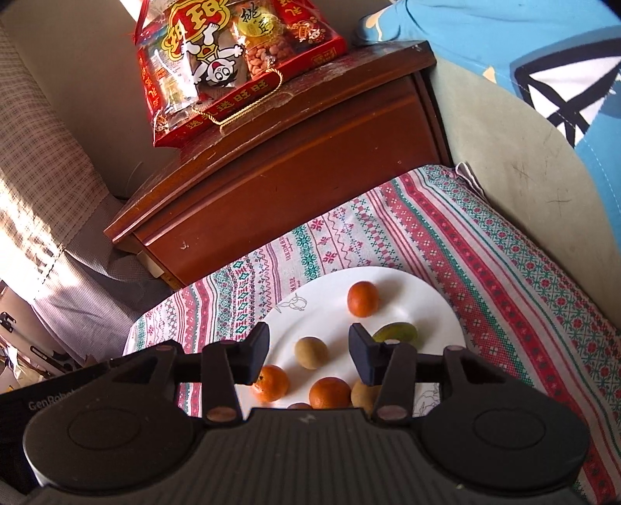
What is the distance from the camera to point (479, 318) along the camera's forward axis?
191mm

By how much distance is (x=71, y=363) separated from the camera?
62.4 centimetres

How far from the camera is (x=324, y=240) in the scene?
0.35m

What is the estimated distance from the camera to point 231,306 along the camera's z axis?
357mm

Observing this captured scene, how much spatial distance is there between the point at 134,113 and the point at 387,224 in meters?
0.72

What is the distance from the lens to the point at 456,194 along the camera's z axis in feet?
0.93

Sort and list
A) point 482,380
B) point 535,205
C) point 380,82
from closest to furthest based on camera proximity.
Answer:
1. point 482,380
2. point 535,205
3. point 380,82

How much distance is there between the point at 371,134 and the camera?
309 mm

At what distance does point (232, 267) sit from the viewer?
0.38m

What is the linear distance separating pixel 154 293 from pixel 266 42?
0.57 m

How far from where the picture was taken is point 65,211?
1.493ft

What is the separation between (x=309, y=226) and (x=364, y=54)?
0.25 meters

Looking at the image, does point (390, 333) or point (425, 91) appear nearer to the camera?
point (390, 333)

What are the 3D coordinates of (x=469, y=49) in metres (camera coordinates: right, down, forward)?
(0.131, -0.170, 0.158)

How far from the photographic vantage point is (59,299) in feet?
1.54

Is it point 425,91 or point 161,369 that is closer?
point 161,369

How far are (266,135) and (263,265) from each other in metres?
0.17

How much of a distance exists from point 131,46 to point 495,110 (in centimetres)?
80.7

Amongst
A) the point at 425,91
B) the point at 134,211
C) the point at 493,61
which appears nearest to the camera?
the point at 493,61

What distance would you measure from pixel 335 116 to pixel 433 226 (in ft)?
0.53

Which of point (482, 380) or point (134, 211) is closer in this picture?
point (482, 380)

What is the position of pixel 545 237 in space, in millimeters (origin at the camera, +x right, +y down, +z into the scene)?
(209, -20, 188)

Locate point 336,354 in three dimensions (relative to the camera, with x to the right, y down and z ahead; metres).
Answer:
(0.026, 0.080, 0.237)
